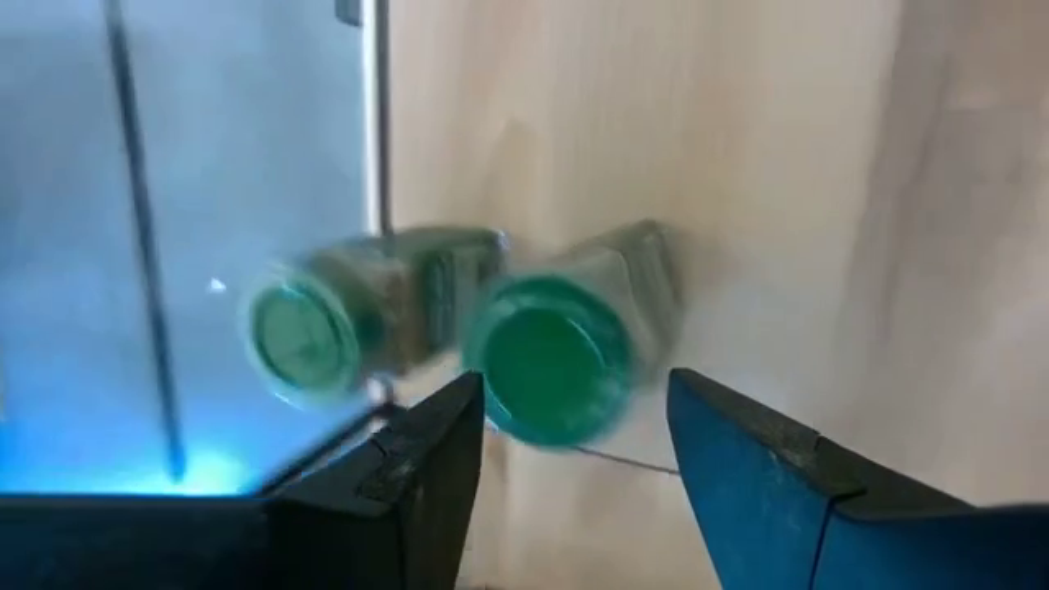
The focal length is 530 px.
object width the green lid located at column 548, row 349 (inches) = 1.6
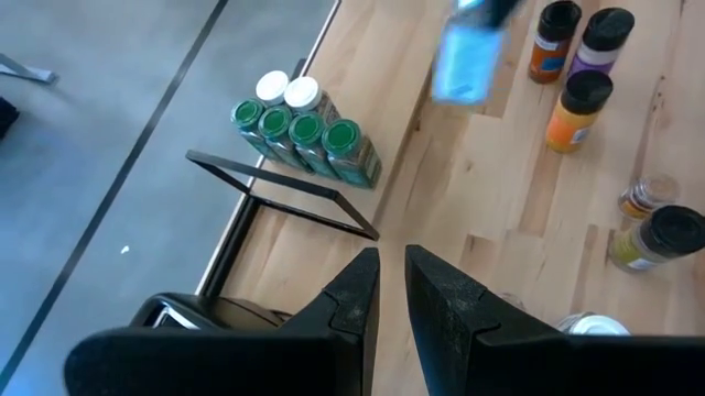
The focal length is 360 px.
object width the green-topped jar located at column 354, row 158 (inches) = 2.2
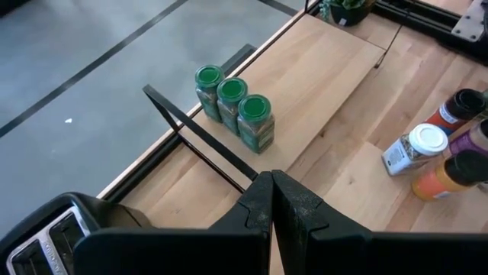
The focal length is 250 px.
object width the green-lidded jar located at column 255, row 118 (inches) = 2.1
